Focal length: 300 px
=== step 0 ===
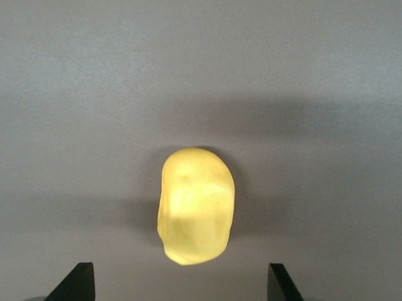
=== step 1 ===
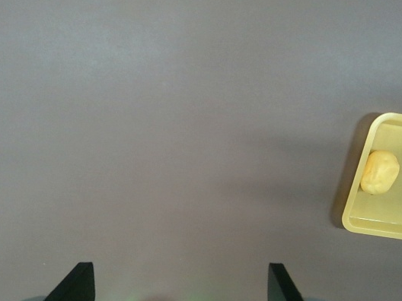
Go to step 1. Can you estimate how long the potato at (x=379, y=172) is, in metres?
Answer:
0.091 m.
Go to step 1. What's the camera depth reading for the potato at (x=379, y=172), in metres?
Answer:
Roughly 0.594 m.
